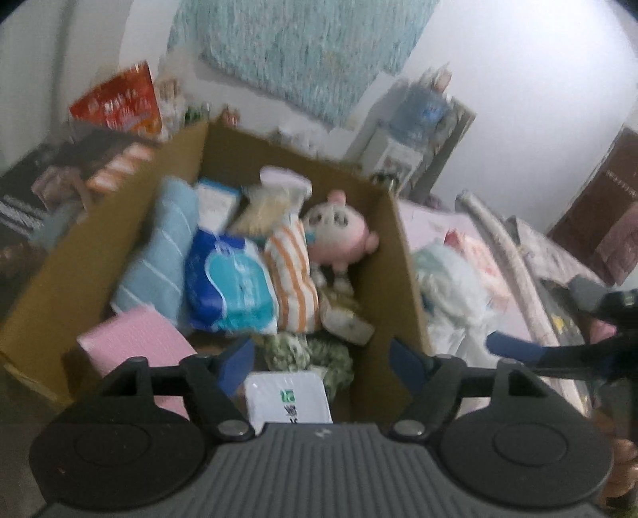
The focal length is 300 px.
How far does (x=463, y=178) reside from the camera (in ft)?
6.313

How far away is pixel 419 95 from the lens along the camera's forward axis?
139.9 cm

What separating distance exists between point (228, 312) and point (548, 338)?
2.036 ft

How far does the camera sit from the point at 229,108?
1506 millimetres

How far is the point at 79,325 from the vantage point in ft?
0.539

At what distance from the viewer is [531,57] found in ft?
4.119

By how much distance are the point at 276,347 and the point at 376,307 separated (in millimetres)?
109

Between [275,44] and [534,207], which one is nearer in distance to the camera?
[275,44]

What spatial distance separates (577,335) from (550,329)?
245mm

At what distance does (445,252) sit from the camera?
1.254 ft

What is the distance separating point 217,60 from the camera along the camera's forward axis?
1265 mm

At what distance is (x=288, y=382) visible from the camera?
0.710 feet

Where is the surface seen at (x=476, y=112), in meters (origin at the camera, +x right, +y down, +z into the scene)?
(0.984, -1.036, 1.576)

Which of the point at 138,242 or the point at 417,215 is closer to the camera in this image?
the point at 138,242

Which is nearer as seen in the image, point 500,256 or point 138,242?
point 138,242

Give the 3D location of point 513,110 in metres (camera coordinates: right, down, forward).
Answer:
(1.294, -1.105, 1.545)

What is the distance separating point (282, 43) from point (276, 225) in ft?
4.964

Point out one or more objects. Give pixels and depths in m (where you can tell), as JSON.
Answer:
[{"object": "green-patterned cloth", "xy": [307, 355], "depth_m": 0.267}, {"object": "pink plush toy", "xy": [339, 235], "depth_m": 0.357}, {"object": "light blue striped towel", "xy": [160, 247], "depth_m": 0.217}, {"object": "pink folded cloth", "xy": [132, 343], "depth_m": 0.176}, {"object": "open cardboard box", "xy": [60, 275]}, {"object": "orange-striped cloth", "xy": [291, 279], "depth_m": 0.295}]
